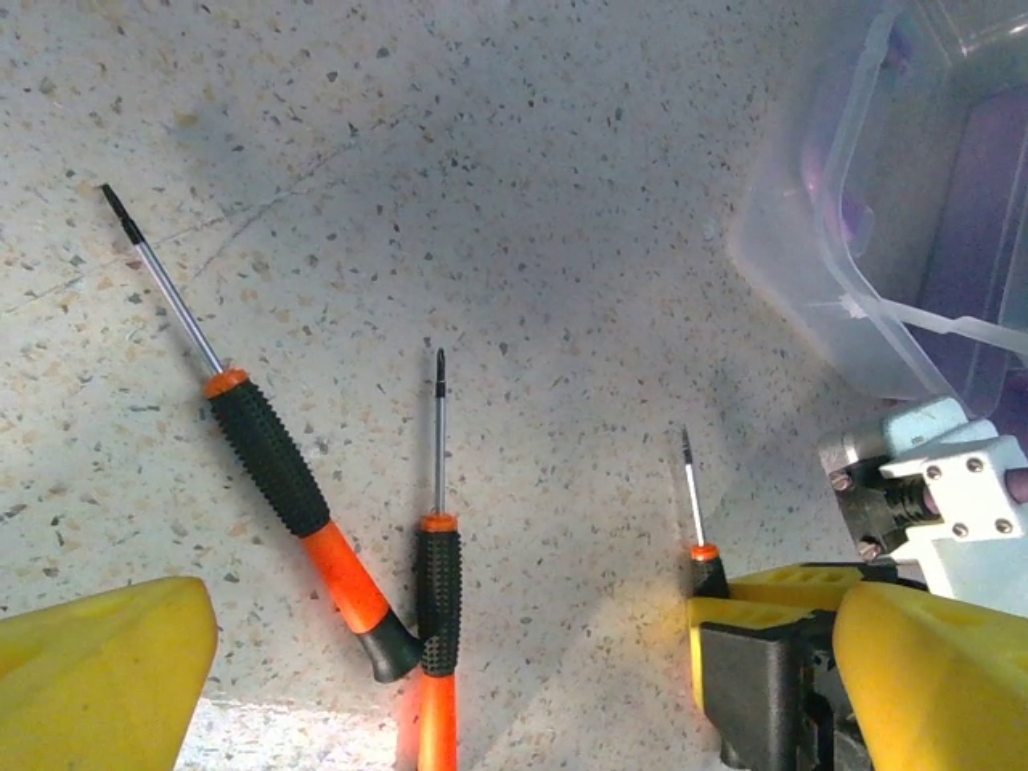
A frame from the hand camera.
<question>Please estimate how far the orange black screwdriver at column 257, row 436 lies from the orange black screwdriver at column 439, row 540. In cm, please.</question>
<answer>approx. 5.9 centimetres</answer>
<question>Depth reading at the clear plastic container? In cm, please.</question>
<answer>approx. 34.6 centimetres</answer>
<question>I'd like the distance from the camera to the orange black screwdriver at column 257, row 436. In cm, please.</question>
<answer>approx. 15.5 centimetres</answer>
